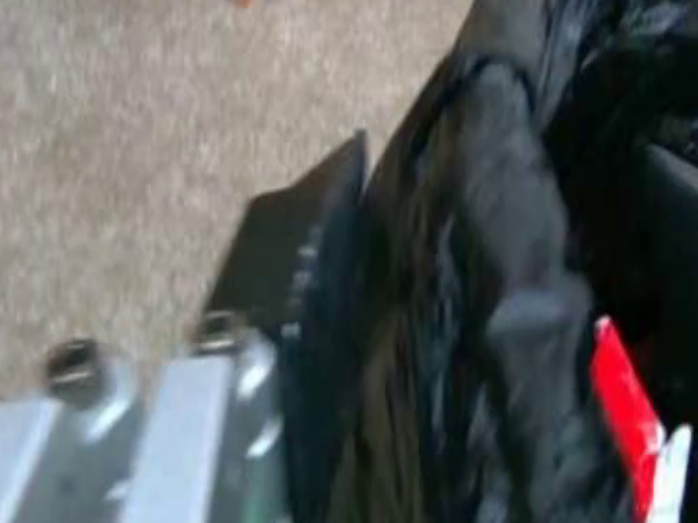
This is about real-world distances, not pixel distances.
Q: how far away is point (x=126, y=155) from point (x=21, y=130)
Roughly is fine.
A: 54 mm
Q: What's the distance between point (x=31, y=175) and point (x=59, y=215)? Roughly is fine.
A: 23 mm
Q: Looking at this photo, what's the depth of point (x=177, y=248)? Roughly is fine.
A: 415 mm
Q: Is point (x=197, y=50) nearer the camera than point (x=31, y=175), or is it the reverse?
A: Point (x=31, y=175)
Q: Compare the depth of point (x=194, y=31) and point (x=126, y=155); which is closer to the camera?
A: Point (x=126, y=155)
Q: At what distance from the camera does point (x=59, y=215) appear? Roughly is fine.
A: 392 mm
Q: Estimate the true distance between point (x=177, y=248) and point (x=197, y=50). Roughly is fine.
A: 126 mm
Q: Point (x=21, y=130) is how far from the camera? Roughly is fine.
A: 403 mm
